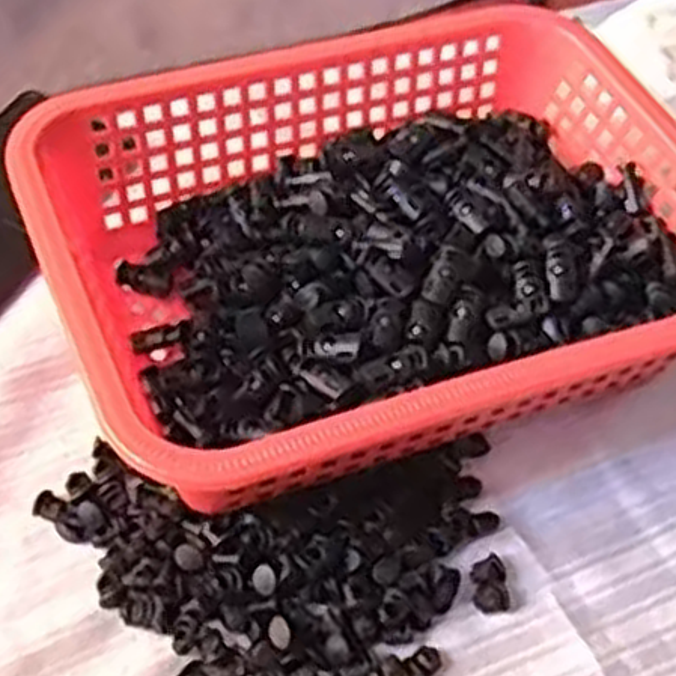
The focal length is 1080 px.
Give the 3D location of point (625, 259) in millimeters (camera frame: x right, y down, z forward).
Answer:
(130, -36, 496)

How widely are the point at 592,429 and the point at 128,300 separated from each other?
0.736 ft

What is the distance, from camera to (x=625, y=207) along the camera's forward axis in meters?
0.516

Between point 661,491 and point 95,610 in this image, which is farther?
point 661,491

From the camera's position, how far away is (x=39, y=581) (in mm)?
440

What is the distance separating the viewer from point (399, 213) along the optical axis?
495mm

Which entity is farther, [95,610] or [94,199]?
[94,199]

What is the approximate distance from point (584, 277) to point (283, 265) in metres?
0.134

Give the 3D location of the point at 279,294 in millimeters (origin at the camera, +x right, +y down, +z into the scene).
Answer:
(-26, -20, 479)

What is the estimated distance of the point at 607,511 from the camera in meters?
0.479

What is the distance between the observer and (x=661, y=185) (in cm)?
51.2

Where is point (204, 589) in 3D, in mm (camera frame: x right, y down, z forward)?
(-54, 100, 432)

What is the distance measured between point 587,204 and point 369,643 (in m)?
0.227

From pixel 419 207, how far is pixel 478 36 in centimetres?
11.3

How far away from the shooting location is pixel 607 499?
483 mm

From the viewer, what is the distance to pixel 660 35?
0.563 meters

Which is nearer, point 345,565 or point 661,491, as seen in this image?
point 345,565

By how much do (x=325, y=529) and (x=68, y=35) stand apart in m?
0.353

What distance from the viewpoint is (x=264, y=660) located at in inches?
16.61

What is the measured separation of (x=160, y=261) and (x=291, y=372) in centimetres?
10.8

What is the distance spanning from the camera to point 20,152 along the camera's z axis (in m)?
0.458
